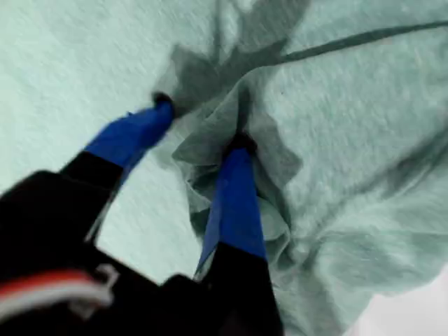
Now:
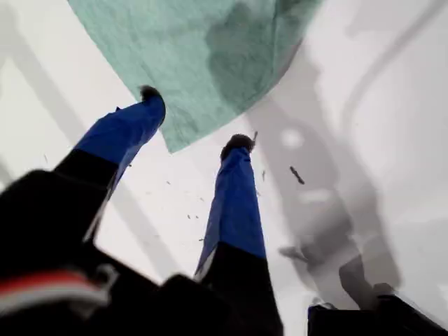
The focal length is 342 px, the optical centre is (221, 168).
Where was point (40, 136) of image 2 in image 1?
out of view
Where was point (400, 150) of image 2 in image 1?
out of view
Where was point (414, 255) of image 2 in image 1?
out of view
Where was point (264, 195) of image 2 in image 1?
out of view
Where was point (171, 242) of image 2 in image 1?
out of view
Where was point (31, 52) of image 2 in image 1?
out of view
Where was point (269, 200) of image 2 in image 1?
out of view
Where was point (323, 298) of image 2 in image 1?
out of view
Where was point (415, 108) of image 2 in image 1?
out of view
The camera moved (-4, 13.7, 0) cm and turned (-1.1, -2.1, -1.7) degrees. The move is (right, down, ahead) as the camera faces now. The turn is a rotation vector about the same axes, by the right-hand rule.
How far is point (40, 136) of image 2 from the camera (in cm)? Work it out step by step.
Match in image 1: out of view, so can't triangulate
Depth by eye ≈ 33.6 cm
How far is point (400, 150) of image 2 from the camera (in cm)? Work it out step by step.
Match in image 1: out of view, so can't triangulate
Depth by eye ≈ 21.1 cm
